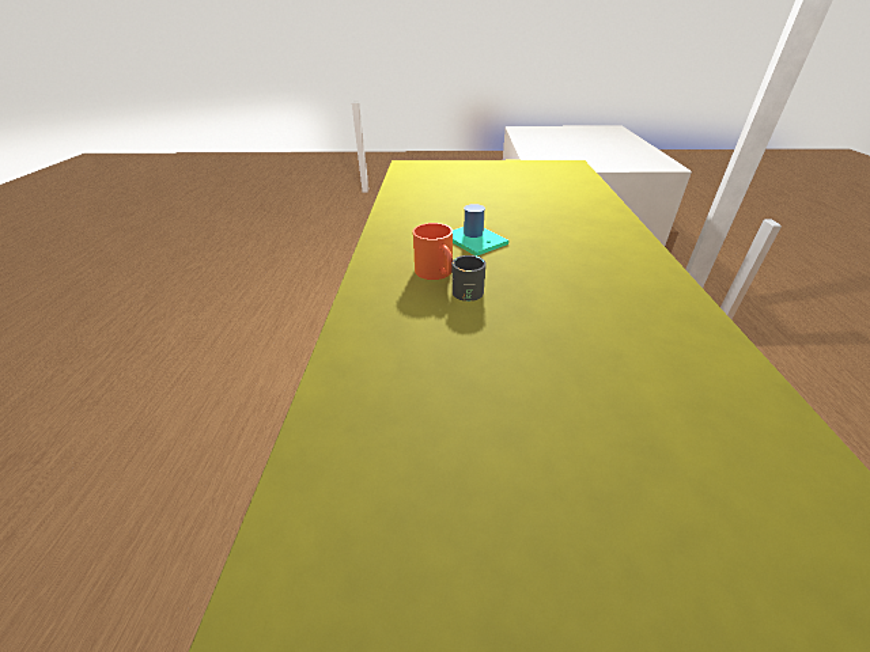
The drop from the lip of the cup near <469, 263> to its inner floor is 4.9 cm.
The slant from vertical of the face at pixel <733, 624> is 90 degrees.
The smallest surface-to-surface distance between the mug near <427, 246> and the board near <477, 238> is 6.2 cm.
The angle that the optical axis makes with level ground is 37 degrees.
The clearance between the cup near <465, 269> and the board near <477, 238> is 10.3 cm.
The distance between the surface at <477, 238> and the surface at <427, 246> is 18.3 cm.
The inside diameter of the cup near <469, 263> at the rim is 4.7 cm.
